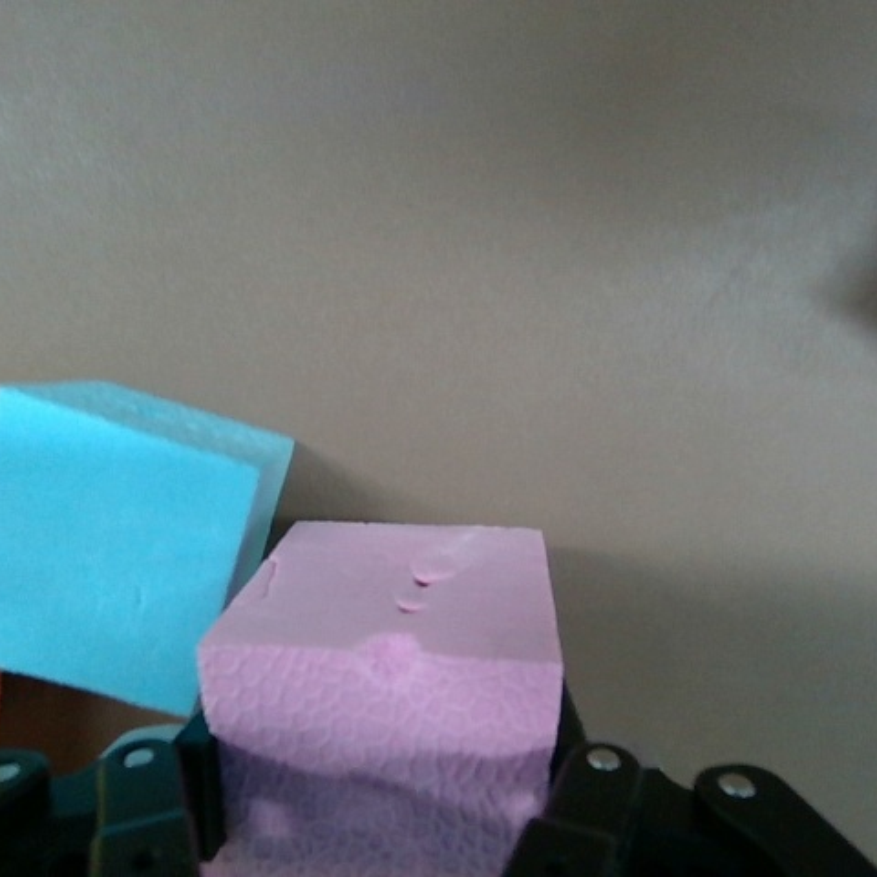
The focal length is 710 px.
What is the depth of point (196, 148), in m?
0.201
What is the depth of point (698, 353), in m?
0.220
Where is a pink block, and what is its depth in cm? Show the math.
Position in the image: (384, 671)
Opposite edges: (203, 698), (559, 701)
Span in pixels = √((559 − 203)² + (701 − 698)²) = 356 px
Real span ≈ 5.9 cm
Distance from the camera = focal length × real span / span in pixels = 710 × 5.9 / 356 = 11.8 cm
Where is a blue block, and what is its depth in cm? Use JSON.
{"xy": [116, 503], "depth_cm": 15.3}
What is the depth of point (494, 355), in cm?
21.5
